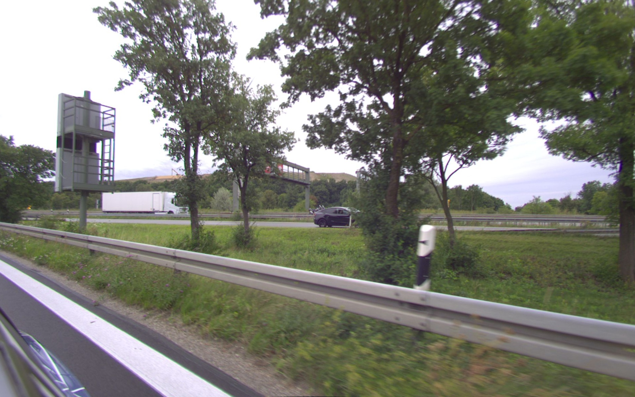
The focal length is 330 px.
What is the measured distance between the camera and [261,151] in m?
18.6

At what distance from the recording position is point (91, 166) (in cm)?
1230

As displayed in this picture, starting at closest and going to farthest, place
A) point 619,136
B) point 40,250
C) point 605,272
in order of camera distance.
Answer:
point 40,250, point 619,136, point 605,272

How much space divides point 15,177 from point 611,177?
39.8 m

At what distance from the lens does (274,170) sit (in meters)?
18.5

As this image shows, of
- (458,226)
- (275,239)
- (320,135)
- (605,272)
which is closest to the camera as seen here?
(320,135)

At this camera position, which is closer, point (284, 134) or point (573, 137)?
point (573, 137)

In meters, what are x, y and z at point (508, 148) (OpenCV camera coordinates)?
(4.49, -1.10, 7.56)

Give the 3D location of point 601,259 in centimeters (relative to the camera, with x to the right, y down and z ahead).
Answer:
(1220, 254, 1394)

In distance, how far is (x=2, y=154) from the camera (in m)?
27.0

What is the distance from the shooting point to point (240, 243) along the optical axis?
59.9 feet

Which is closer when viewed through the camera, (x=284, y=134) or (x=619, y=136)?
(x=619, y=136)

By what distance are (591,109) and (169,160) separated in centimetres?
1104

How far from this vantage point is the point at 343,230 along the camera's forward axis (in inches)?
886

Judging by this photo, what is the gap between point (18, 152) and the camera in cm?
2812

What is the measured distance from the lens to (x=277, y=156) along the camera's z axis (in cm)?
2102

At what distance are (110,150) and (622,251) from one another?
2296cm

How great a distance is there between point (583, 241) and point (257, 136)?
17.4 m

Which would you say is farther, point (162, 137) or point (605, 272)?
point (605, 272)

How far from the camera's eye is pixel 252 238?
61.1 feet

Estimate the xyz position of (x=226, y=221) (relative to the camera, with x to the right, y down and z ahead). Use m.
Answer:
(-9.99, 2.67, 38.13)

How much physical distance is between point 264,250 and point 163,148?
28.6 feet

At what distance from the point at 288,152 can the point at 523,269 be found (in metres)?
13.3
